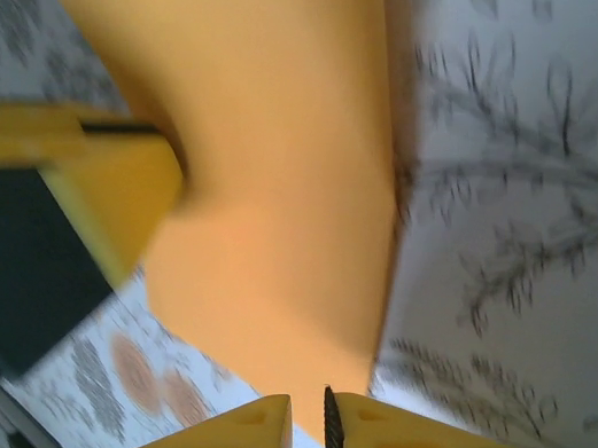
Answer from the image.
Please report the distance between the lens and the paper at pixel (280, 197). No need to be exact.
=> That's 110 millimeters.
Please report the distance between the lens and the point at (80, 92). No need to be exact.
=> That's 168 millimeters.
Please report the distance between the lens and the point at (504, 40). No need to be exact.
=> That's 70 millimeters.
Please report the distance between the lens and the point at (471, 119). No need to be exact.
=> That's 76 millimeters.
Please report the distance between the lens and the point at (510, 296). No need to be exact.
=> That's 78 millimeters.
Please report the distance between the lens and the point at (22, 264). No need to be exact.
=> That's 98 millimeters.
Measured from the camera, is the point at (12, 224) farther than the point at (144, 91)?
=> no
